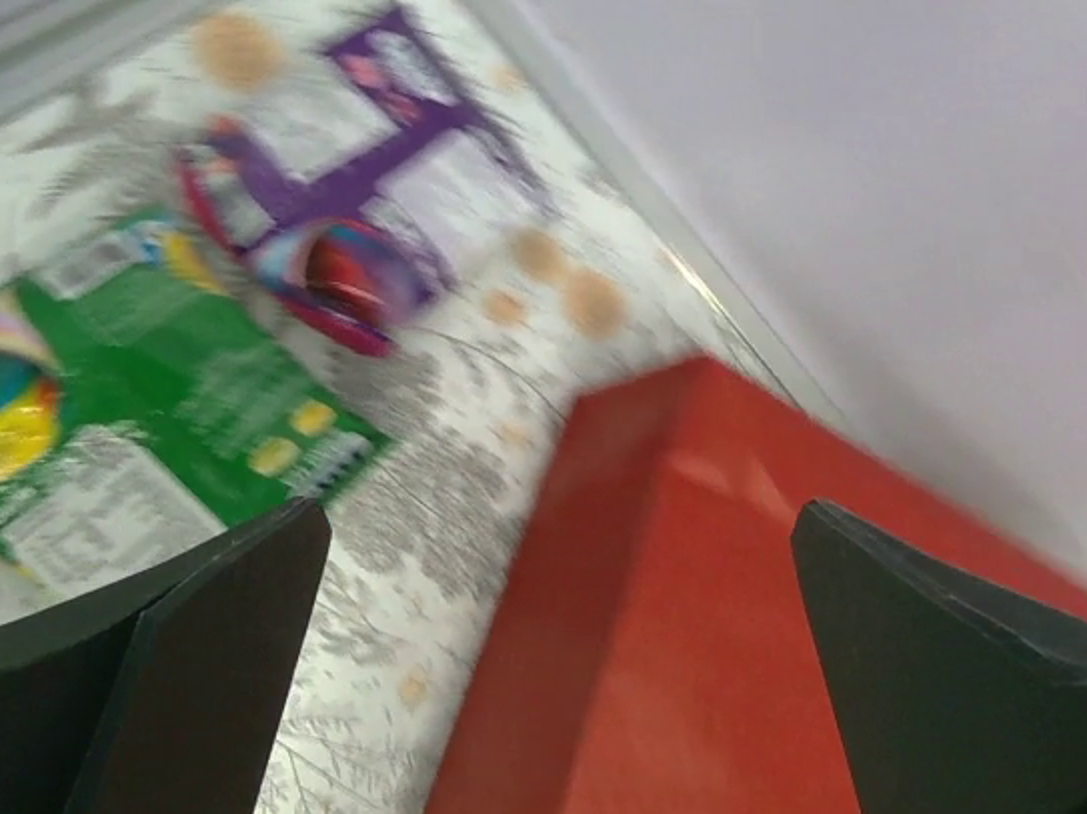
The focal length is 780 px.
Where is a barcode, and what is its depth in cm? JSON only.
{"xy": [85, 269], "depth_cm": 29.6}
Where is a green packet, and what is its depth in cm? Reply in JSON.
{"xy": [165, 423], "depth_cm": 30.0}
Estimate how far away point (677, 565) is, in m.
0.29
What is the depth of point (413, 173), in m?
0.37
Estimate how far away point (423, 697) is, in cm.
35.7
